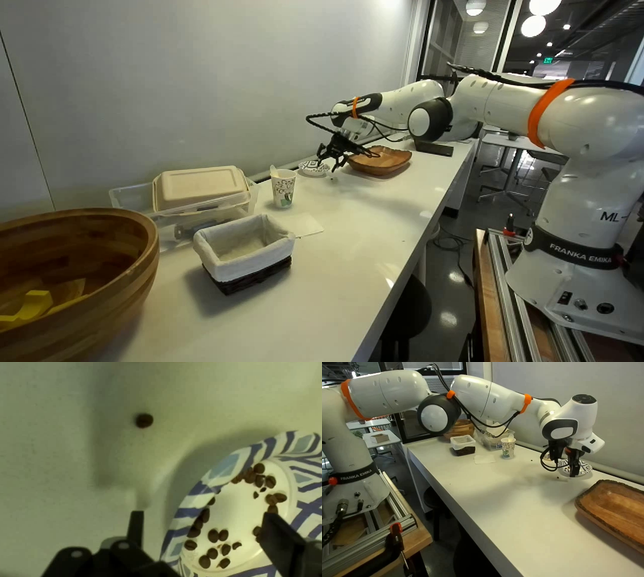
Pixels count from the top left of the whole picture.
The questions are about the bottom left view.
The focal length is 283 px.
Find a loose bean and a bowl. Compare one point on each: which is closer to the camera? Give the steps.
Loose bean: at (144, 421), depth ≈ 15.3 cm
Bowl: at (320, 486), depth ≈ 20.2 cm
Comparison: 15.3 < 20.2
Closer to the camera: loose bean
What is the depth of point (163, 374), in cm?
14.8
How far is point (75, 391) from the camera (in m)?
0.136
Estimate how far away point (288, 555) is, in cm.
13.1
